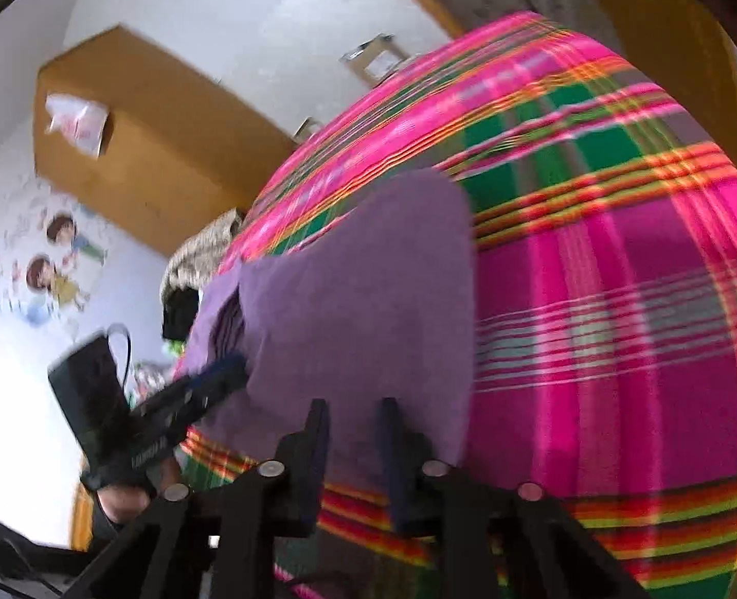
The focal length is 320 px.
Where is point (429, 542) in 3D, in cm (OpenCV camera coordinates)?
(2.4, 8.9, 9.0)

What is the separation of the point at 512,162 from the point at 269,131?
1.564 metres

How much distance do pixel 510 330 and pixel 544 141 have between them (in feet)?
0.427

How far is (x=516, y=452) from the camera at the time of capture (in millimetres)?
93

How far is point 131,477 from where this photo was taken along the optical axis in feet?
0.498

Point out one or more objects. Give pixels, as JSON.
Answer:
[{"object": "garment", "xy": [358, 298]}]

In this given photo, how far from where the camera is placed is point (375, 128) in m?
0.401

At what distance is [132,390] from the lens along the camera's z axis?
48.18 inches

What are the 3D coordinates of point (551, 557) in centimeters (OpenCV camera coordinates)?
(4.0, 5.2, 4.1)

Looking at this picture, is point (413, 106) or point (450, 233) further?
point (413, 106)

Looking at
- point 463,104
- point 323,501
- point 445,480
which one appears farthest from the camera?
point 463,104

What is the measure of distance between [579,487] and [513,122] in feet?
0.751

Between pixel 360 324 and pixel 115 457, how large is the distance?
0.198m

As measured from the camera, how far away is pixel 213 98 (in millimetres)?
1164

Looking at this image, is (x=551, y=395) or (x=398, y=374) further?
(x=398, y=374)

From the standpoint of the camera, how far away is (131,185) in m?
1.106

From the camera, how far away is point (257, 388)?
205 mm

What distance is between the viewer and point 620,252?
9.8cm
